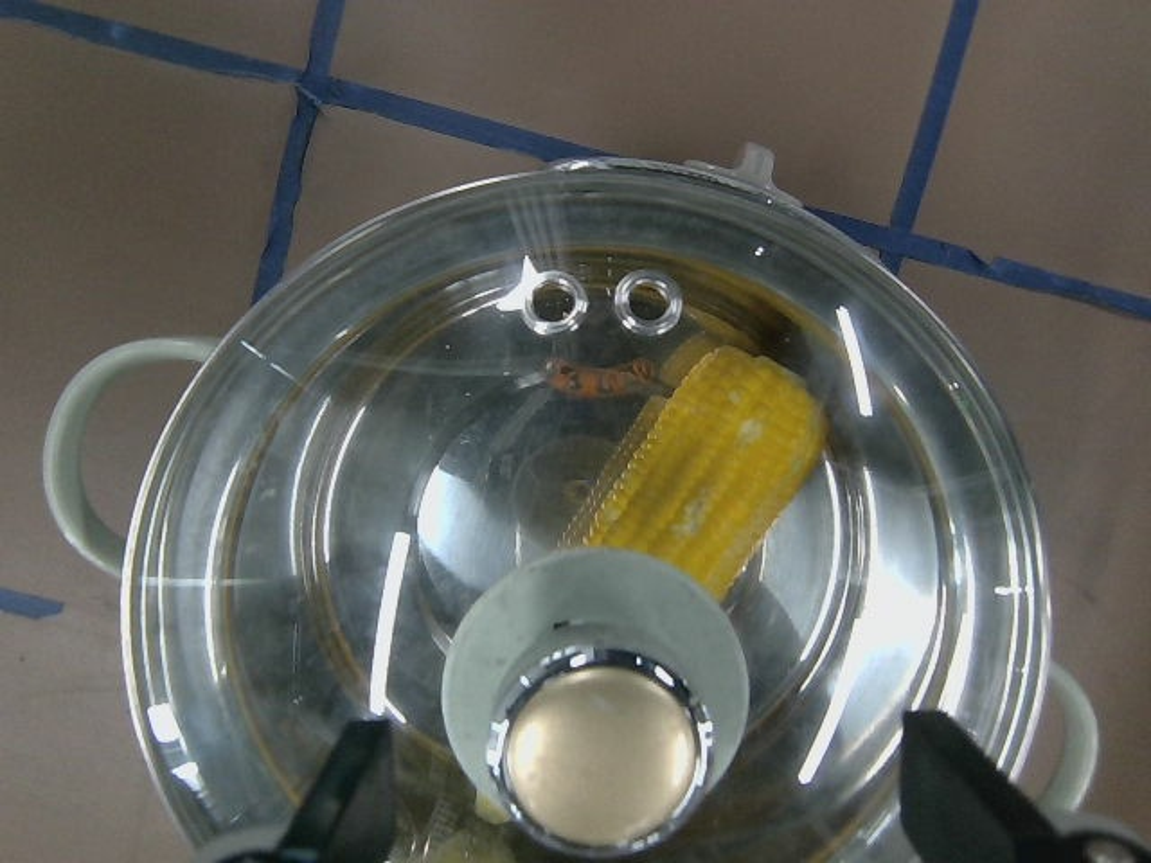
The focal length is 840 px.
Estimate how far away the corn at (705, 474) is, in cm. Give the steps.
Real size ~ 5.1 cm
Opposite edges: (633, 428), (773, 518)
Size in the image = sqrt((773 - 633)**2 + (518 - 428)**2) = 166 px
Depth = focal length * real size / size in the image = 840 * 5.1 / 166 = 25.8 cm
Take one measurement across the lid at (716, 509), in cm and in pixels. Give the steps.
Real size ~ 23.1 cm
Opposite edges: (137, 512), (1032, 508)
Size in the image = sqrt((1032 - 137)**2 + (512 - 508)**2) = 895 px
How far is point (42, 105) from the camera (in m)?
0.33
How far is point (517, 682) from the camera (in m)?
0.16
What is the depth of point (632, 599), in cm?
17.6
